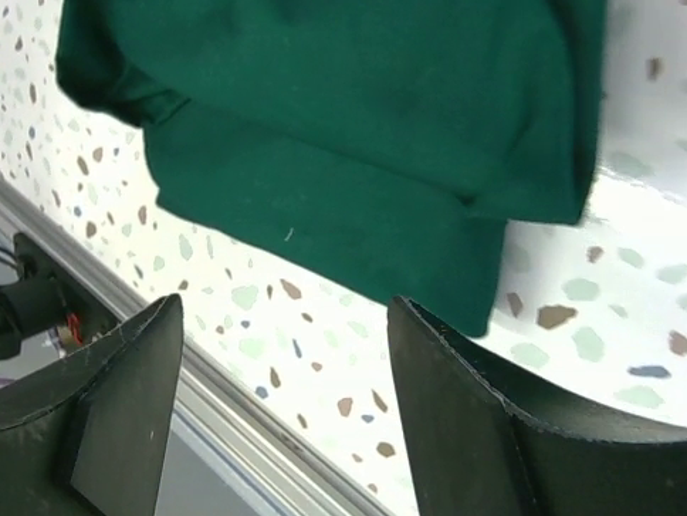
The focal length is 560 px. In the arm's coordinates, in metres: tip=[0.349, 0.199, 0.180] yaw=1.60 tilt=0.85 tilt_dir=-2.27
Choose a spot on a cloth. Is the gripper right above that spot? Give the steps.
Cloth: pixel (365, 63)
Spot straight below the gripper: (460, 214)
Error right in the picture ≈ -0.041 m
Error up in the picture ≈ 0.058 m
Picture right, in the arm's axes = (cos(yaw), sin(yaw)) = (cos(1.60), sin(1.60)) = (-0.029, 1.000)
Picture up, in the arm's axes = (-sin(yaw), cos(yaw)) = (-1.000, -0.029)
Move = error right · picture right + error up · picture up = -0.041 · (-0.029, 1.000) + 0.058 · (-1.000, -0.029) = (-0.057, -0.043) m
Goal = tip + move = (0.349, 0.199) + (-0.057, -0.043) = (0.292, 0.156) m
Distance to move = √((-0.057)² + (-0.043)²) = 0.071 m
Lined up (within 0.02 m)? 0.071 ≥ 0.02, so no
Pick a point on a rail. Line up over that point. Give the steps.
Rail: pixel (250, 432)
Spot straight below the gripper: (460, 214)
Error right in the picture ≈ -0.195 m
Error up in the picture ≈ -0.253 m
Picture right, in the arm's axes = (cos(yaw), sin(yaw)) = (cos(1.60), sin(1.60)) = (-0.029, 1.000)
Picture up, in the arm's axes = (-sin(yaw), cos(yaw)) = (-1.000, -0.029)
Move = error right · picture right + error up · picture up = -0.195 · (-0.029, 1.000) + (-0.253) · (-1.000, -0.029) = (0.259, -0.188) m
Goal = tip + move = (0.349, 0.199) + (0.259, -0.188) = (0.608, 0.011) m
Distance to move = √(0.259² + (-0.188)²) = 0.320 m
Lined up to begin with (within 0.02 m)? 0.320 ≥ 0.02, so no
